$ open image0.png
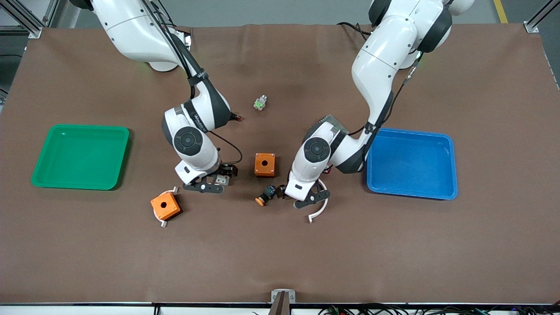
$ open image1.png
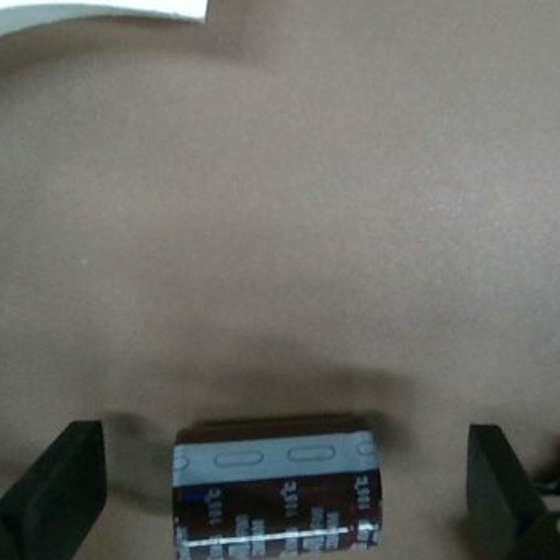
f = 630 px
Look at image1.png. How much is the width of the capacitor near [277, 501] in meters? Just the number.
0.030
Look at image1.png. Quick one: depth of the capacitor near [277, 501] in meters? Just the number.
0.132
